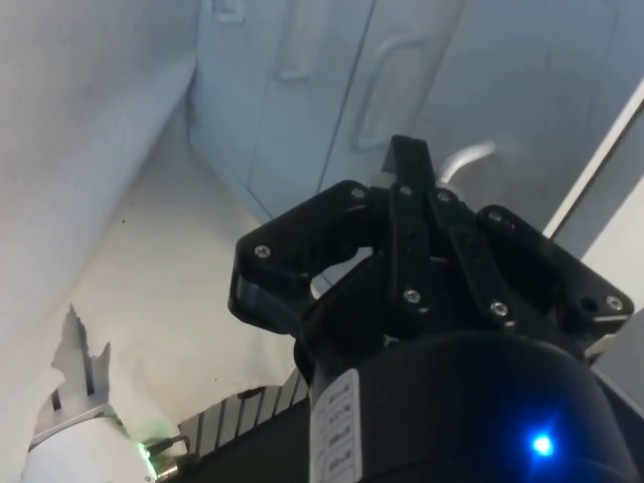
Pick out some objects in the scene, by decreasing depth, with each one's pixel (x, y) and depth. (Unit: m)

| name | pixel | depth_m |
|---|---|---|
| white fabric sheet | [155, 289] | 0.669 |
| white fabric sheet | [88, 88] | 0.458 |
| gray metal cabinet | [236, 43] | 0.443 |
| gray metal cabinet | [315, 56] | 0.378 |
| gray metal cabinet | [543, 81] | 0.260 |

